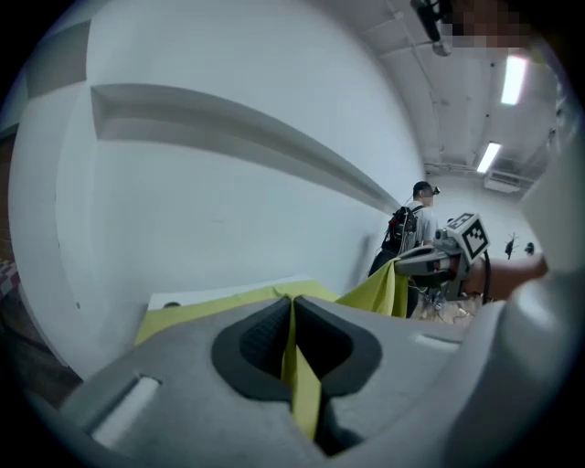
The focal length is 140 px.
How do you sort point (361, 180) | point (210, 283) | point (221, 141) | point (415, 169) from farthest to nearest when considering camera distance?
point (415, 169)
point (361, 180)
point (210, 283)
point (221, 141)

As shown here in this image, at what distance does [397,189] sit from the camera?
1385mm

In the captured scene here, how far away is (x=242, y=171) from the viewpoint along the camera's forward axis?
57.4 centimetres

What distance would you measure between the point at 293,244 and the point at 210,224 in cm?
47.9

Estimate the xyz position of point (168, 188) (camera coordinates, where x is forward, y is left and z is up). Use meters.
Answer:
(0.418, 0.484, 0.171)

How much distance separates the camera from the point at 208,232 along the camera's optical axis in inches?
21.68

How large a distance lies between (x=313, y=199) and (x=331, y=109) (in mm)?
535

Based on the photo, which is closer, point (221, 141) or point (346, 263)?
point (221, 141)

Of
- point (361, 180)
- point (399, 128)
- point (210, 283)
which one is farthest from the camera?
point (399, 128)

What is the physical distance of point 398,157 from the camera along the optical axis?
1291 mm

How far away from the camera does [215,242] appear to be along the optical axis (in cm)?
57.6

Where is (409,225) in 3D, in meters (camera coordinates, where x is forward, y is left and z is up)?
(1.033, -1.057, 0.063)

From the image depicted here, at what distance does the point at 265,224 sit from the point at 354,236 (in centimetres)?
91.0

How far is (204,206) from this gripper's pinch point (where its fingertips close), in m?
0.579

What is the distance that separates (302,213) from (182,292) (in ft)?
2.483

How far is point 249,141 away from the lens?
55.2 cm

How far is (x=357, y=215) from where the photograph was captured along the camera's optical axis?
3.955ft

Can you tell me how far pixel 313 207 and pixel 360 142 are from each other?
1.856 feet

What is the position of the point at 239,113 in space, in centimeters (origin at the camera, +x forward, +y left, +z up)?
(41.6, 20.7, 46.0)

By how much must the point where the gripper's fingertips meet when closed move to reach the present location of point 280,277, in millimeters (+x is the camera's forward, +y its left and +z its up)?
(723, 85, -229)

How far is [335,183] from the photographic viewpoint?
0.937 metres

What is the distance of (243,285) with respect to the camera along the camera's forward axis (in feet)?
2.296

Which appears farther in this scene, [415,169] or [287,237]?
[415,169]

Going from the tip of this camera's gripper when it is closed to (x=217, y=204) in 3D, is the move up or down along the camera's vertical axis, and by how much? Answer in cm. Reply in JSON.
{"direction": "up", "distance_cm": 17.5}

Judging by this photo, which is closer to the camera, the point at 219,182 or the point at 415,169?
the point at 219,182

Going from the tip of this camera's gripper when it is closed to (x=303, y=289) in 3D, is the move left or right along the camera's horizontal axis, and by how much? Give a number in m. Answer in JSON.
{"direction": "right", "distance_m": 0.046}

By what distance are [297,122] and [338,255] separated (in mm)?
1018
